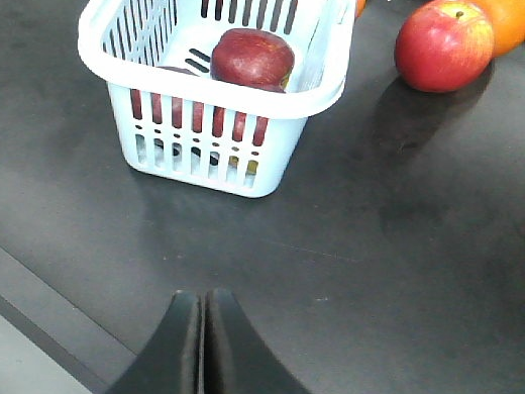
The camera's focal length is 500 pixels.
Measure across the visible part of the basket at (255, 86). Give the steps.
Real span ~ 17.2 cm
Opposite edges: (108, 86), (343, 86)
Apparent span = 343 - 108 = 235 px
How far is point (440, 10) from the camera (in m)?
0.52
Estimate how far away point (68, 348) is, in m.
0.31
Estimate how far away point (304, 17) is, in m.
0.56
